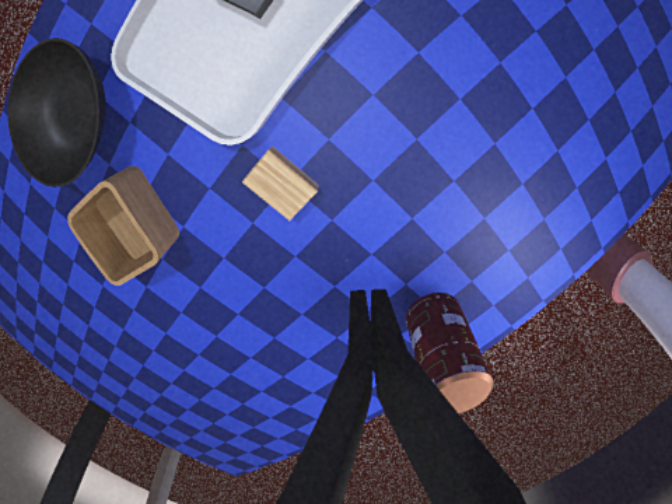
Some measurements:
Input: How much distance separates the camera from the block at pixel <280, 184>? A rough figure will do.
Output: Its depth is about 27 centimeters.
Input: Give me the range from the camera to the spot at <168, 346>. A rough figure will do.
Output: Depth: 40 centimeters.
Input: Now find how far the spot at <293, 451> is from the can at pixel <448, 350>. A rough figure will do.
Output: They're about 45 centimeters apart.
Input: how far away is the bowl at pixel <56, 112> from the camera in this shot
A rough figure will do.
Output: Roughly 23 centimeters.
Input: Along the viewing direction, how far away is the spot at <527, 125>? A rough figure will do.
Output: Depth: 25 centimeters.
